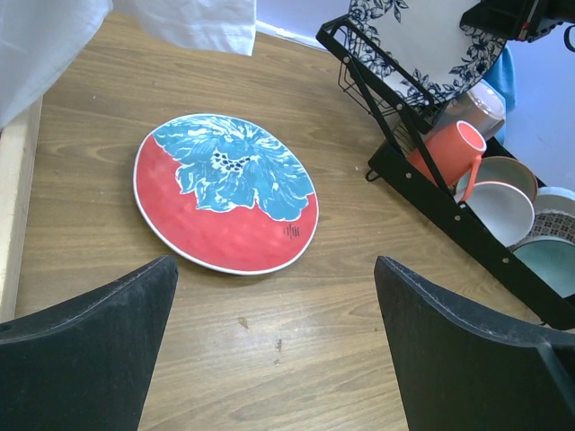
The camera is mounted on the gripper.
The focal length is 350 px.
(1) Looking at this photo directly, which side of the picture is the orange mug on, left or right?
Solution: right
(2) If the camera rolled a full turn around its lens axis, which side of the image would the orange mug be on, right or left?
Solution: right
